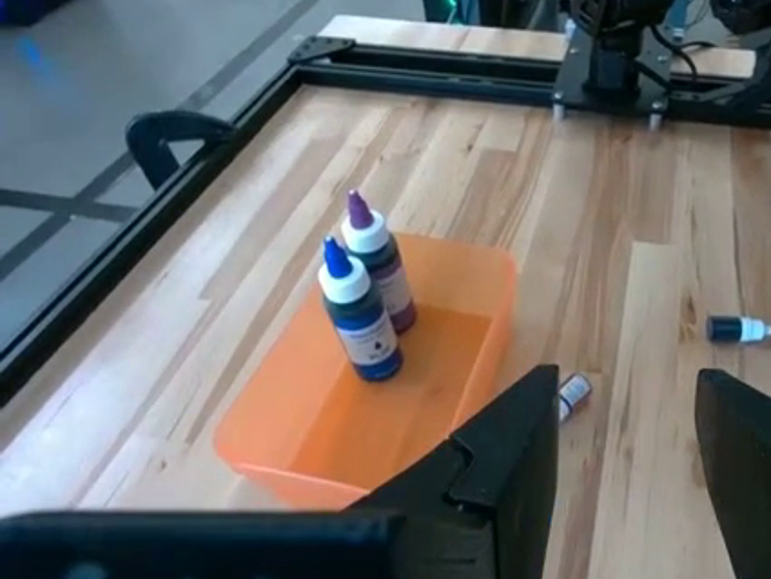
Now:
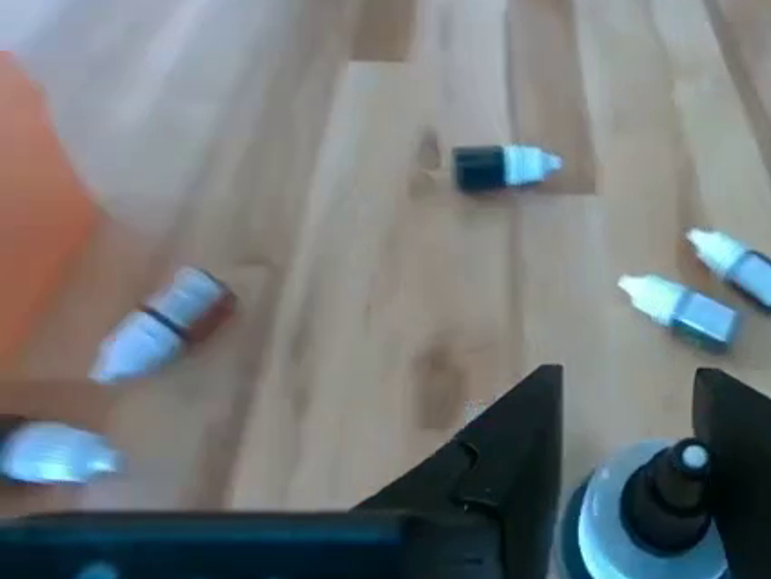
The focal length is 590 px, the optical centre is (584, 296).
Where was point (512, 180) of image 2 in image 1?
[743, 339]
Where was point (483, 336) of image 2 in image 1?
hidden
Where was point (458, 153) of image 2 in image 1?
[712, 319]
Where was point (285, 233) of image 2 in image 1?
[610, 355]
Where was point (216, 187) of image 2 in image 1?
[569, 321]
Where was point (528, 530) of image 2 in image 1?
on the gripper
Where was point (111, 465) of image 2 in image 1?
hidden
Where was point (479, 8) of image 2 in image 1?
[714, 206]
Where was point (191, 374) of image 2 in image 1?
[571, 431]
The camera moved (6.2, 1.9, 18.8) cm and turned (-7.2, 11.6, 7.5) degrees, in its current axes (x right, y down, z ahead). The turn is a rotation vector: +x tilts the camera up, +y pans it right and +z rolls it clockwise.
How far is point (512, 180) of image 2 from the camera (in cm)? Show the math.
Match in image 1: (743, 339)
Lens distortion: small
With the camera's turn undone = (743, 339) rotated by (7.2, -11.6, -7.5) degrees = (619, 252)
Disparity in x = 619 - 512 = 107 px
Pixels from centre = 619 - 584 = 35 px
Depth = (focal length * move right - pixels from centre * move ahead) / disparity = (590 * 6.2 - 35 * 18.8) / 107 = (3658 - 658) / 107 = 3000 / 107 = 28.0 cm
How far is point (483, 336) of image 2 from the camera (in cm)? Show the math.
Match in image 1: hidden, so can't triangulate
Estimated depth: about 23.2 cm
